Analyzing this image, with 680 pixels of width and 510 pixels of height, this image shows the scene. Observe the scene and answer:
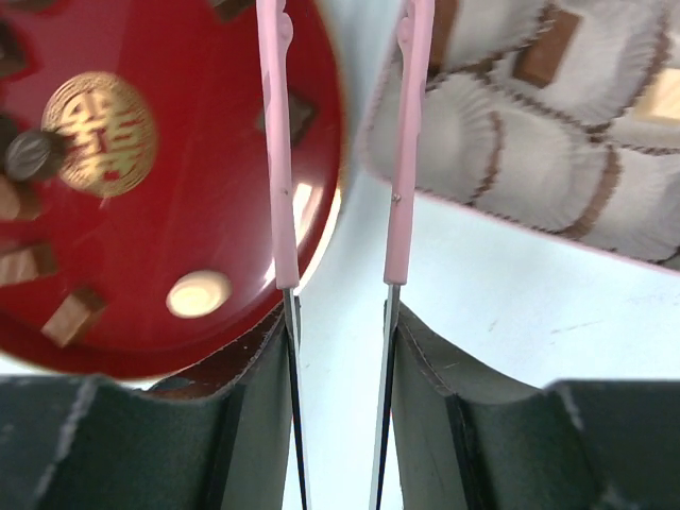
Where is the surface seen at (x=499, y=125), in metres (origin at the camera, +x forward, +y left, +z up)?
(0.210, -0.079, 0.067)

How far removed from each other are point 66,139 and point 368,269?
201 mm

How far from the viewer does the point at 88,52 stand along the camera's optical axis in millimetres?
239

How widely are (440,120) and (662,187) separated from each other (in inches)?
5.07

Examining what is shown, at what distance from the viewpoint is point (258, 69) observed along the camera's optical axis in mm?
236

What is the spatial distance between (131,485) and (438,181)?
0.22 m

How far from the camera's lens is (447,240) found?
255mm

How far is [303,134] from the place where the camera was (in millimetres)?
235

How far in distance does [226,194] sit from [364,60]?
0.371 feet

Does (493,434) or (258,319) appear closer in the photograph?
(493,434)

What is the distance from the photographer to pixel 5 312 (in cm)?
27.7

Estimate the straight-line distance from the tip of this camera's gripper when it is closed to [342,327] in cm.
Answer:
12.5

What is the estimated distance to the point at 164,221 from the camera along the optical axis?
260 mm

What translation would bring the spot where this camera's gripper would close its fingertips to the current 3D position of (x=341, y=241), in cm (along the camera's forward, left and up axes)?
(10.9, 0.1, 2.7)

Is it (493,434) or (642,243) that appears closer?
(493,434)

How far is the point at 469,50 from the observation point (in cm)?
21.0

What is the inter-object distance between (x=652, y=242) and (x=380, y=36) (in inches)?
7.45

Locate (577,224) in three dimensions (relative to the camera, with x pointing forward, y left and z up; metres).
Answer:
(0.222, -0.125, 0.018)

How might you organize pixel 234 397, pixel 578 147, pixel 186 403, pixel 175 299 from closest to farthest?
pixel 186 403 < pixel 234 397 < pixel 578 147 < pixel 175 299

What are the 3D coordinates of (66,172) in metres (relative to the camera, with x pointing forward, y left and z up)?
(0.255, 0.173, 0.053)

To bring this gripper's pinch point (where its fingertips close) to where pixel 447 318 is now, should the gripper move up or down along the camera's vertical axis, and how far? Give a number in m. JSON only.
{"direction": "down", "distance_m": 0.022}

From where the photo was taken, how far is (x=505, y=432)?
0.148ft

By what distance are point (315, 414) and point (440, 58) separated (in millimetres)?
235

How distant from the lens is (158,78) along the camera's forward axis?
240 millimetres

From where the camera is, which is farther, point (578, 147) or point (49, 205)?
point (49, 205)

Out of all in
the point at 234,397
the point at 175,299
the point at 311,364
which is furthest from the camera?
the point at 311,364

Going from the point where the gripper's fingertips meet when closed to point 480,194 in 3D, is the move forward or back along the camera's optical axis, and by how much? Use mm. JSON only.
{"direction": "forward", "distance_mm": 66}
